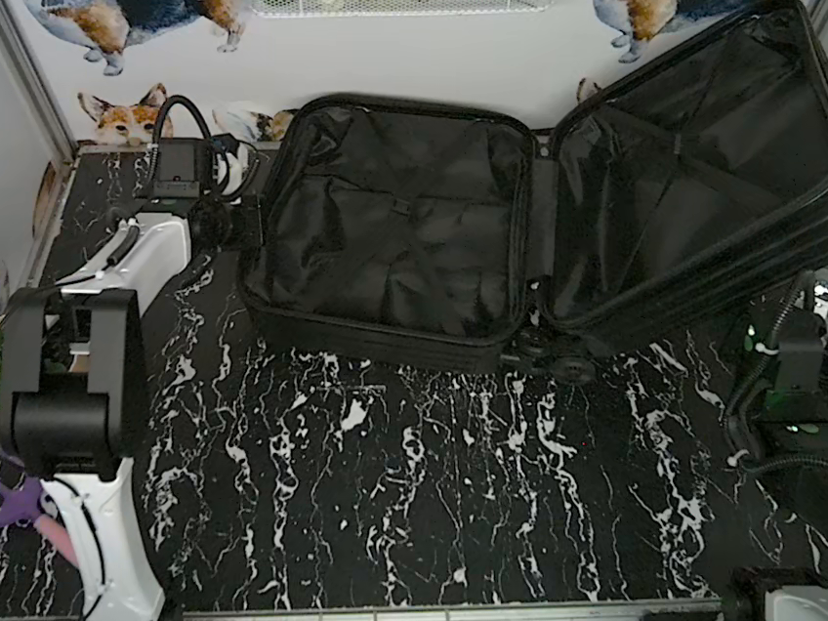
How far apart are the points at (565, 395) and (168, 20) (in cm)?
78.6
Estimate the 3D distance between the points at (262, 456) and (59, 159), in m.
0.665
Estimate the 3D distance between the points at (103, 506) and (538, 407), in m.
0.558
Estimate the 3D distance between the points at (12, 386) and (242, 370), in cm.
46.1
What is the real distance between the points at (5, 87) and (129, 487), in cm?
76.1
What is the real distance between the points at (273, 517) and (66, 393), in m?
0.404
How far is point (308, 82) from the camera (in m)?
1.217
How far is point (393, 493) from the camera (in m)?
0.870
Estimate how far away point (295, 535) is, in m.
0.842
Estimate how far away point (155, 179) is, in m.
0.807
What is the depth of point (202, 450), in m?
0.904
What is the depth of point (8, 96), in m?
1.117
